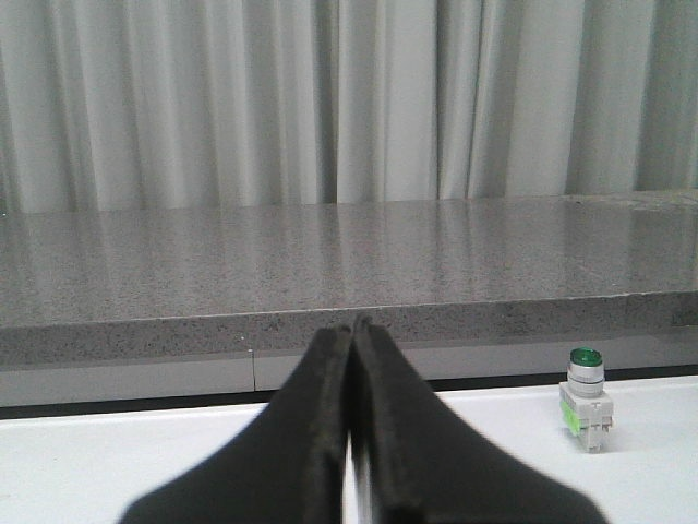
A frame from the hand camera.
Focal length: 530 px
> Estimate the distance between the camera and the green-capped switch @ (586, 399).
439 mm.
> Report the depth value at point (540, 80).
1155 mm.
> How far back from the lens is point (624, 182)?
1209 mm.
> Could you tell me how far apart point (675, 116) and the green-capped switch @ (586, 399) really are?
998 mm.
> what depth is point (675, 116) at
1188 mm.
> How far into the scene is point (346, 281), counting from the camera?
604 mm.
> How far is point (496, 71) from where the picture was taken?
1114 mm.
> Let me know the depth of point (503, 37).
1101 mm.
